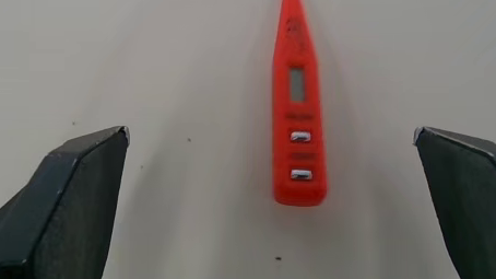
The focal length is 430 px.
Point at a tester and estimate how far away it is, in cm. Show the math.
Pixel: (297, 109)
Edge pixels: (272, 91), (319, 90)
Apparent size = sqrt((319 - 272)^2 + (91 - 90)^2) = 47 px
Actual size ≈ 1.7 cm
Distance = focal length * actual size / apparent size = 430 * 1.7 / 47 = 15.6 cm
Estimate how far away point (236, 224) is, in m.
0.135
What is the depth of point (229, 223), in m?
0.135
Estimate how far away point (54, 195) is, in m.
0.066
